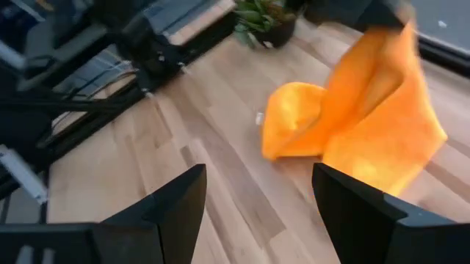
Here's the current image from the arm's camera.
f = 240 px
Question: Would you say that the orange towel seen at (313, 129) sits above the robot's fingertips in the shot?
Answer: yes

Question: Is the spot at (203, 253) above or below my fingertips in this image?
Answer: below

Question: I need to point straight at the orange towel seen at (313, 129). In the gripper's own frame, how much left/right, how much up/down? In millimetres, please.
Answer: 86 millimetres to the right; 48 millimetres down

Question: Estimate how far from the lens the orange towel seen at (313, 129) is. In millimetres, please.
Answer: 308 millimetres

